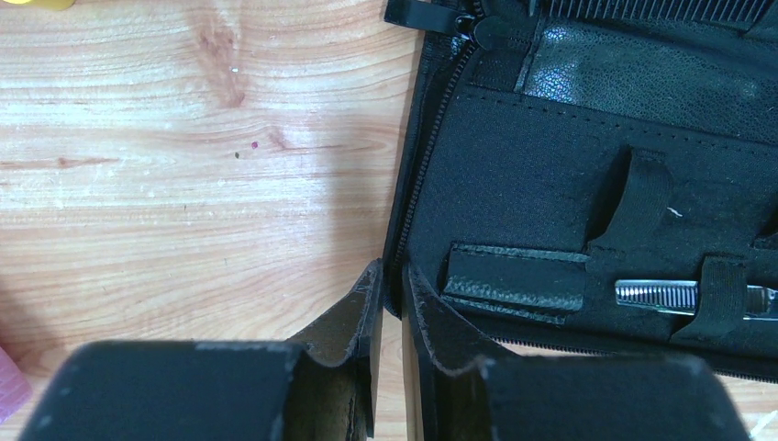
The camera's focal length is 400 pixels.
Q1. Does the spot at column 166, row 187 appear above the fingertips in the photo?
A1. yes

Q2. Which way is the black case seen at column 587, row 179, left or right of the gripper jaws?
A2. right

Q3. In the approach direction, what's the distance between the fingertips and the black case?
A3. ~2.3 cm

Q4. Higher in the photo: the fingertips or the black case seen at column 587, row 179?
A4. the black case seen at column 587, row 179

